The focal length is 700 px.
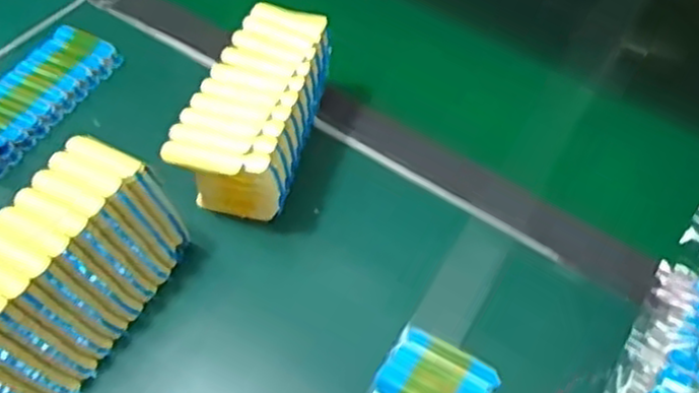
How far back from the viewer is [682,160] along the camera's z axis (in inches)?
29.28

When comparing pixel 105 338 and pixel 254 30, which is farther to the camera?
pixel 254 30

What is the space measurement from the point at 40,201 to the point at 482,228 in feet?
1.01

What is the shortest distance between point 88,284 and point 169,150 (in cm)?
10.5

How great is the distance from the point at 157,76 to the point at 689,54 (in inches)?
24.78

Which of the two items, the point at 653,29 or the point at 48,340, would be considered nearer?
the point at 48,340

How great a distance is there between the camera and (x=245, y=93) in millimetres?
553

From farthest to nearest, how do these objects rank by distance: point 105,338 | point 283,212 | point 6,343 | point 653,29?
point 653,29
point 283,212
point 105,338
point 6,343

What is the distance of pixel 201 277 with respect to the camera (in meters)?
0.56

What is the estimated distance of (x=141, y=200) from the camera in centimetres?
50.0

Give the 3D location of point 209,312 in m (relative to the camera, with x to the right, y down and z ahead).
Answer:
(-0.098, 0.082, 0.546)

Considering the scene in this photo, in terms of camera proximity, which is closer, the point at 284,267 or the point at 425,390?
the point at 425,390

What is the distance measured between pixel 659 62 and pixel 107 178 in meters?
0.67

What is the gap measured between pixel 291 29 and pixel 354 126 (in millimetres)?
105

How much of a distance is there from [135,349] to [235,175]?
0.461 feet

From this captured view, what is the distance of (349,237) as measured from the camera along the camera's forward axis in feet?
1.84

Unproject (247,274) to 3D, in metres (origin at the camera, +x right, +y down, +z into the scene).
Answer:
(-0.074, 0.057, 0.559)

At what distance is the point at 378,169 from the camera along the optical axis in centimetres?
58.3

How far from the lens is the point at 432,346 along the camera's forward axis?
0.44 meters

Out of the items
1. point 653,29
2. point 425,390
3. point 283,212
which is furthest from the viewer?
point 653,29

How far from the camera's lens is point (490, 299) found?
50.0 centimetres

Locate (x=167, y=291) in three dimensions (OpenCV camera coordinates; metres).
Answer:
(-0.129, 0.068, 0.552)

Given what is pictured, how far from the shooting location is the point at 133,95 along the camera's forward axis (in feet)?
2.20
